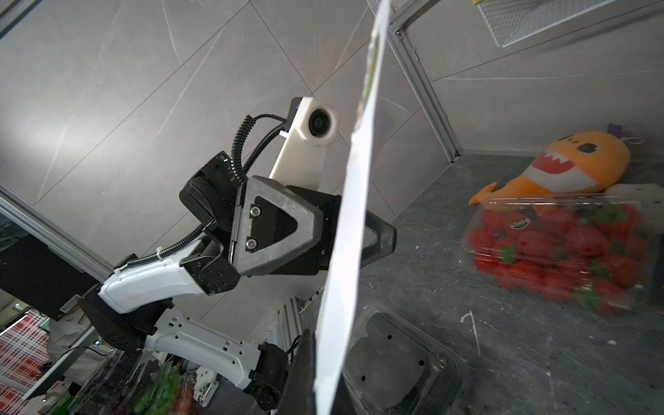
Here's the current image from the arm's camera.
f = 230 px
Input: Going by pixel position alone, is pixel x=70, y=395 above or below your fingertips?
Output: below
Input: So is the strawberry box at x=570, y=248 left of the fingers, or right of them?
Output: right
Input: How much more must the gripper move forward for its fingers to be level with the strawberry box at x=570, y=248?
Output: approximately 8.2 in
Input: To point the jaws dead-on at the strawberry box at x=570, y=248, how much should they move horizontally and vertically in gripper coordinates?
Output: right: 13.8 in, down: 4.1 in
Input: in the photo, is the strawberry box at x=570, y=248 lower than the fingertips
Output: no
